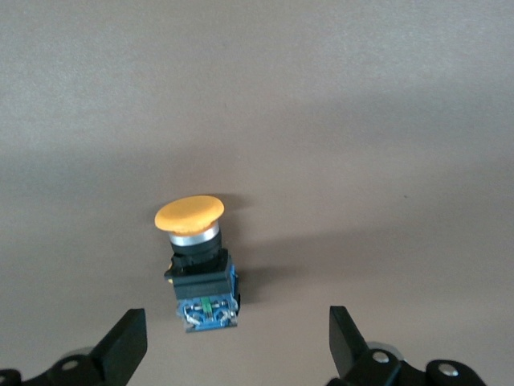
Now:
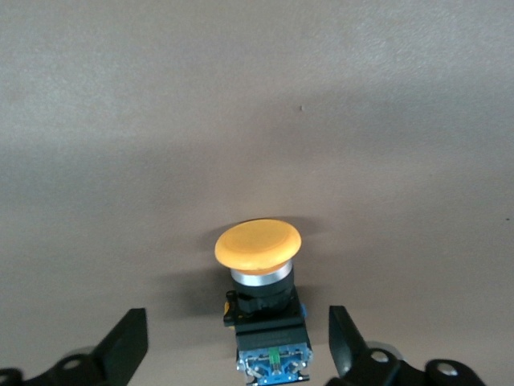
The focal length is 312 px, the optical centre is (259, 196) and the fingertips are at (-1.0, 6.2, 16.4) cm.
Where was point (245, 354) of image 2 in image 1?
[182, 303]
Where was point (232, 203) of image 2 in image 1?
[175, 184]
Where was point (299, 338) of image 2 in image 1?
[225, 289]
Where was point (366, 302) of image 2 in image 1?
[292, 266]
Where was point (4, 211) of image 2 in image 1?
out of view
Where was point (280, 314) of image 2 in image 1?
[209, 269]
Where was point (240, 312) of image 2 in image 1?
[176, 268]
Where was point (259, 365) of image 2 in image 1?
[195, 313]
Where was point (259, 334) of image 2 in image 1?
[192, 286]
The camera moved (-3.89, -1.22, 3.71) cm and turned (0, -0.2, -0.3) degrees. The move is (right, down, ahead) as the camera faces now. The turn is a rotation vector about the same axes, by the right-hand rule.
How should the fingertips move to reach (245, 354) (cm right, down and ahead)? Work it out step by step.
Same point in image 1: (182, 303)
Lens distortion: small
Corrected for the turn = (182, 303) rotated by (0, 0.2, 0.3) degrees = (183, 303)
Shift in x = 183 − 245 = -62 px
Pixels from centre = 183 − 259 = -76 px
Depth = (focal length × move right − pixels from centre × move ahead) / shift = (312 × (-3.89) − (-76) × 3.71) / (-62) = (-1213.68 − (-281.96)) / (-62) = -931.72 / (-62) = 15.0 cm
Right of the camera = (x − centre x) × depth / focal length = (245 − 259) × 15.0 / 312 = -0.7 cm
Down from the camera = (y − centre y) × depth / focal length = (354 − 196) × 15.0 / 312 = 7.6 cm
From the fingertips = (right, down, depth) − fingertips = (-0.7, 7.6, 15.0) − (-1.0, 6.2, 16.4) = (0.3, 1.4, -1.4) cm
Between the fingers? maybe
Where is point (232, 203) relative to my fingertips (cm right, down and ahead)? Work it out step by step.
Same point in image 1: (175, 184)
Lens distortion: small
Corrected for the turn = (175, 184) rotated by (0, 0.2, 0.3) degrees = (176, 184)
Shift in x = 176 − 232 = -56 px
Pixels from centre = 176 − 259 = -83 px
Depth = (focal length × move right − pixels from centre × move ahead) / shift = (312 × (-3.89) − (-83) × 3.71) / (-56) = (-1213.68 − (-307.93)) / (-56) = -905.75 / (-56) = 16.2 cm
Right of the camera = (x − centre x) × depth / focal length = (232 − 259) × 16.2 / 312 = -1.4 cm
Down from the camera = (y − centre y) × depth / focal length = (203 − 196) × 16.2 / 312 = 0.4 cm
From the fingertips = (right, down, depth) − fingertips = (-1.4, 0.4, 16.2) − (-1.0, 6.2, 16.4) = (-0.4, -5.8, -0.2) cm
Between the fingers? no
